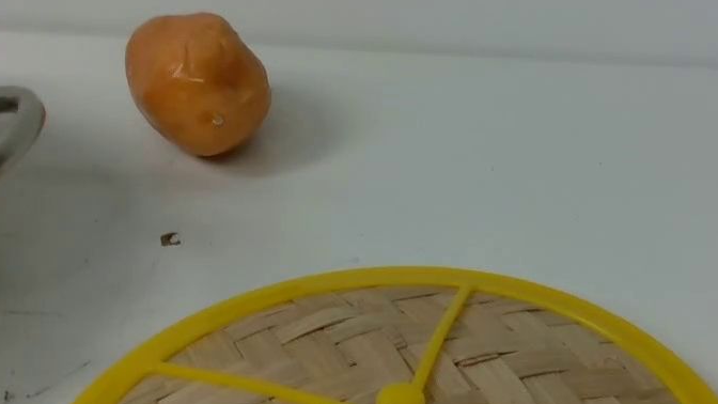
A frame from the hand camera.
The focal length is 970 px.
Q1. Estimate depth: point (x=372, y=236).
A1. Estimated at 43.1 cm.

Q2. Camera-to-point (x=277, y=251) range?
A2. That's 42.6 cm.

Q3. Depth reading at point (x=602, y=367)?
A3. Roughly 32.4 cm.

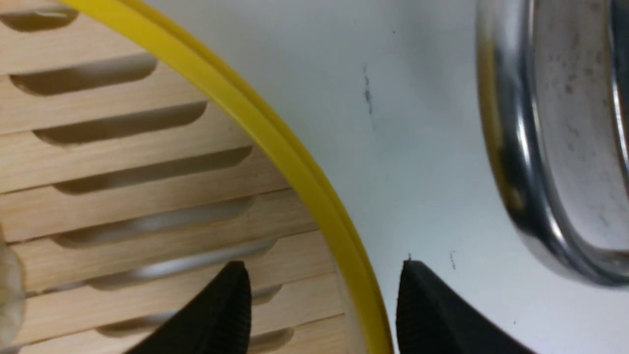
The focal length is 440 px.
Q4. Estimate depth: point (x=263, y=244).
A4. Estimated at 12.9 cm.

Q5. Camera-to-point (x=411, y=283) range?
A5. That's 10.4 cm.

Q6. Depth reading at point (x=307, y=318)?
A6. Roughly 13.4 cm.

